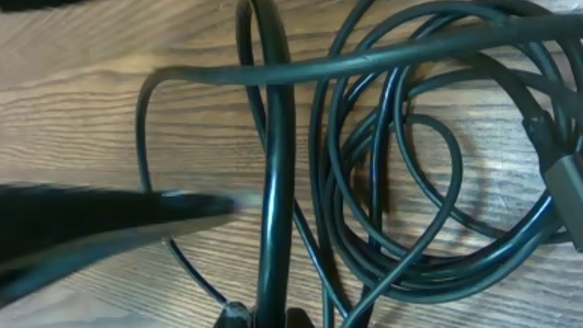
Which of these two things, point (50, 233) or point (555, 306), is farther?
point (555, 306)

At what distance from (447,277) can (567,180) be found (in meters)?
0.06

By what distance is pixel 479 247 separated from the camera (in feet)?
0.57

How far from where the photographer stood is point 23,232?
8.6cm

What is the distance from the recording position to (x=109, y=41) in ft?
1.05

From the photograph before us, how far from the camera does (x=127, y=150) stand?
31.1 cm

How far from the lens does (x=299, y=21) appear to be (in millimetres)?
222

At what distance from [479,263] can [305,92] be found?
0.351ft

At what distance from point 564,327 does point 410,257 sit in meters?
0.05

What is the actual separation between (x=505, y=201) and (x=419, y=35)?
67mm

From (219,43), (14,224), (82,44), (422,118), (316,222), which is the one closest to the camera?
(14,224)

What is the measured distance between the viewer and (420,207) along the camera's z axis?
18.8cm

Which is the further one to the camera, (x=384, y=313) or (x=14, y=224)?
(x=384, y=313)

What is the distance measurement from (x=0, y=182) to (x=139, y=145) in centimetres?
22.4

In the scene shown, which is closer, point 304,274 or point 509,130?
point 509,130

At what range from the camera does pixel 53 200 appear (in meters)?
0.09

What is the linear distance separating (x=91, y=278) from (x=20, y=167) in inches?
5.48

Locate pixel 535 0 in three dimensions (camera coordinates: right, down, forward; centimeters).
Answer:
(8.0, -5.4, 16.1)

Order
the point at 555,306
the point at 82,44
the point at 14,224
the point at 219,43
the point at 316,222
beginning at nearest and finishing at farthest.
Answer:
the point at 14,224, the point at 555,306, the point at 316,222, the point at 219,43, the point at 82,44

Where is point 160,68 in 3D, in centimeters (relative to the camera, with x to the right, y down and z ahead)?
(-7.7, -5.6, 28.7)

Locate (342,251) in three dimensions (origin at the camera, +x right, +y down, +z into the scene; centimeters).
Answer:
(2.0, 3.4, 19.3)

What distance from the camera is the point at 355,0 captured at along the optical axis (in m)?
0.20

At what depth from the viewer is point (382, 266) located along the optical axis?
182 millimetres
